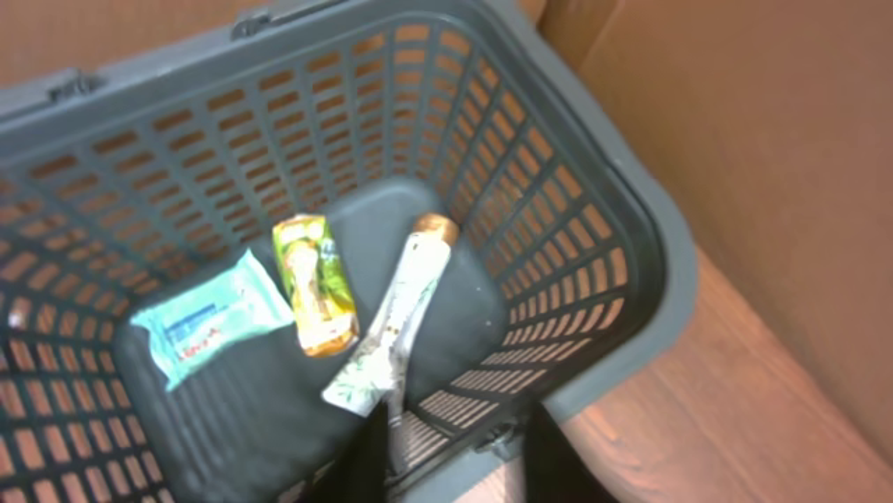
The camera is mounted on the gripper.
From fingertips to the teal wipes pack at (233,308), what's the distance? Answer in millimetres. Digits only.

400

how far ahead of the gripper tips is the basket at (373,112) along its axis
Answer in millimetres. Digits only.

344

The basket at (373,112): left or right of the hand?

left

In the left-right direction, how far is the gold cap at (433,224) from the fingers? Answer in millimetres. Digits only. Positive means right.

-16

What distance along the pointing axis separates the jaws from the gold cap at (433,224)? Answer in millimetres. Digits only.

367

Along the gripper frame's vertical axis, how far is the basket at (373,112) from where the gripper points? Answer in millimetres. Digits only. Count up as positive.

+7

